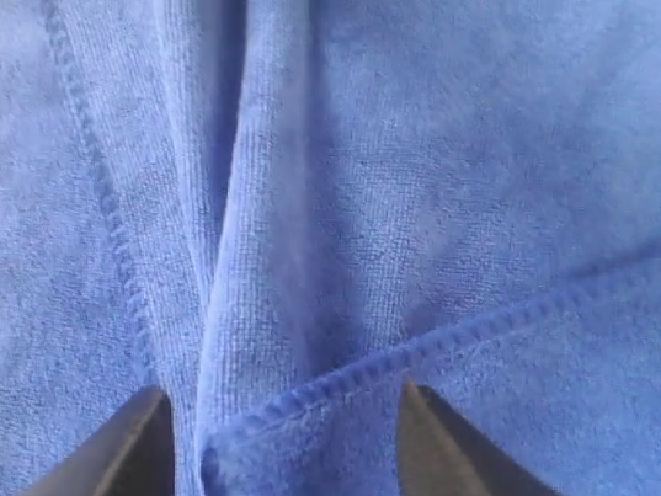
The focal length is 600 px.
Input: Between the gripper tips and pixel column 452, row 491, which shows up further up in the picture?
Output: The gripper tips
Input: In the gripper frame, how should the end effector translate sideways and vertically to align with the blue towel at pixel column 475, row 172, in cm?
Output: Right: 5.3cm; up: 3.8cm
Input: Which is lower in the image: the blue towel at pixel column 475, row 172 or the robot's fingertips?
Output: The robot's fingertips
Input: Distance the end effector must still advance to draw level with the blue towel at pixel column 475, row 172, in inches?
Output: 2.5in
